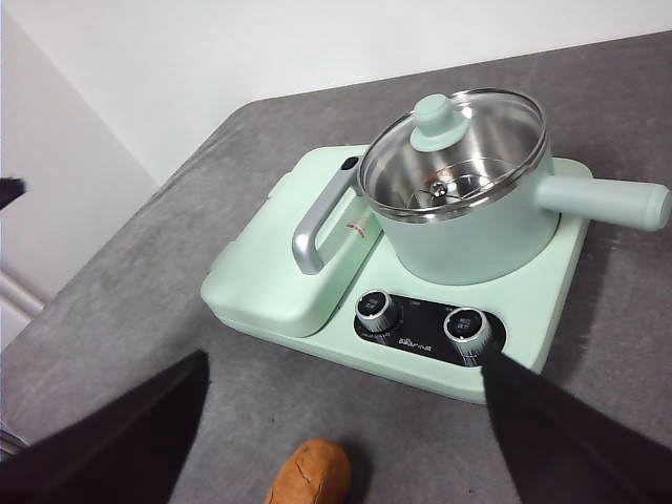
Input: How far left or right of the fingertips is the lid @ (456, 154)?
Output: Estimate: 3.6 inches to the right.
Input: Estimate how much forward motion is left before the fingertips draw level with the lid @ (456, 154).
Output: About 11.5 inches along the axis.
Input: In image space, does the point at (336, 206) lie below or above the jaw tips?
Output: In the picture, the point at (336, 206) is above the jaw tips.
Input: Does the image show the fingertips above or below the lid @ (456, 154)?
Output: In the image, the fingertips are below the lid @ (456, 154).
